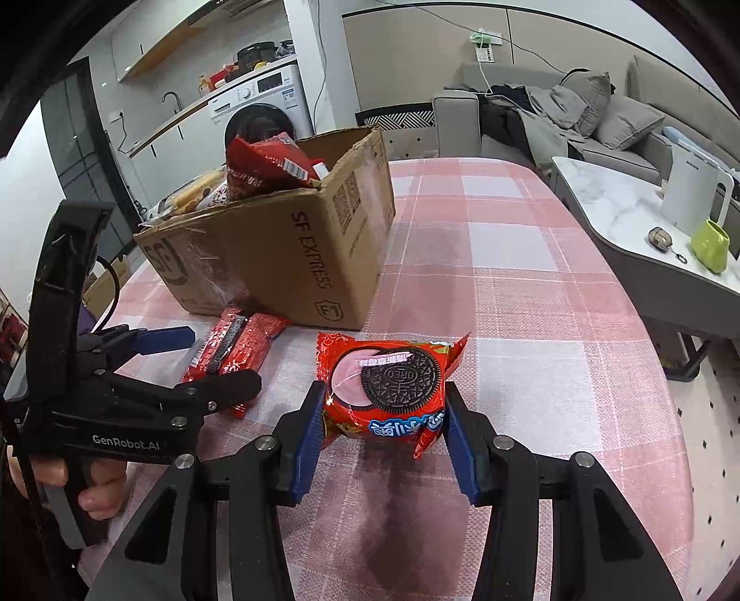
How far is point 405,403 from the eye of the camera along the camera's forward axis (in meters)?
0.107

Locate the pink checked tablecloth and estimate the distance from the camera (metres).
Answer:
(531, 296), 0.228 metres

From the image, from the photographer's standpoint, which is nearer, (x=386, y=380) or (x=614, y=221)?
(x=386, y=380)

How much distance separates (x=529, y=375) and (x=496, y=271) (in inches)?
4.49

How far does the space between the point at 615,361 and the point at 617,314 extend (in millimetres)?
58

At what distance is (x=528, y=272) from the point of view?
0.816ft

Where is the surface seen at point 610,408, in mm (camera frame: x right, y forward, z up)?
(162, 147, -63)

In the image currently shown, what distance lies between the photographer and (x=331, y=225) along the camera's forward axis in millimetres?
158

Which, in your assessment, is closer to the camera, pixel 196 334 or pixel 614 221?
pixel 196 334

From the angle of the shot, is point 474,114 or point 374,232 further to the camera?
point 474,114

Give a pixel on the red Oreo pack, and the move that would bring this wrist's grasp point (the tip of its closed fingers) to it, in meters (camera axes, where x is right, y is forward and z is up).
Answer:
[386, 386], offset (0.000, -0.017, 0.010)

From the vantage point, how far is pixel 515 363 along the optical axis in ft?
0.617

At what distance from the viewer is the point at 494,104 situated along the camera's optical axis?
1.095 meters

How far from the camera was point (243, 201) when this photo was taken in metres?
0.154

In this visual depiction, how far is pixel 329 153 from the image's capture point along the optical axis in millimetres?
284

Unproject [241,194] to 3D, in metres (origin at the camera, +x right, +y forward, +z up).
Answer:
(-0.090, 0.150, 0.079)

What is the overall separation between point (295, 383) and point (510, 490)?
176 millimetres

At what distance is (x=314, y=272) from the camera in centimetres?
18.6

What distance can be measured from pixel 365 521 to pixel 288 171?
0.681 feet
